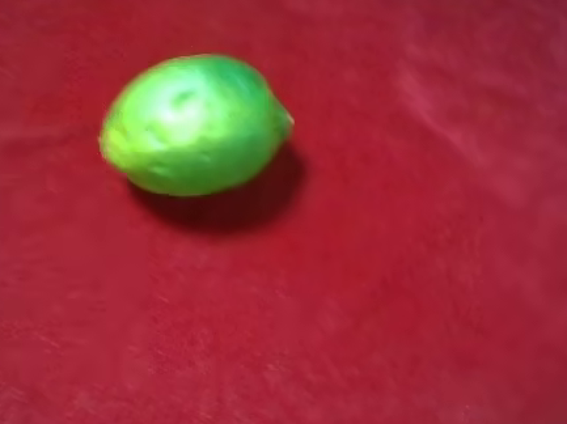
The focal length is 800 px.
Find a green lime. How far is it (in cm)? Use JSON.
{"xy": [195, 123], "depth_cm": 35.6}
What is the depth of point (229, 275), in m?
0.402
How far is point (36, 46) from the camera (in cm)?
42.9
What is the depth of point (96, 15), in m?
0.433
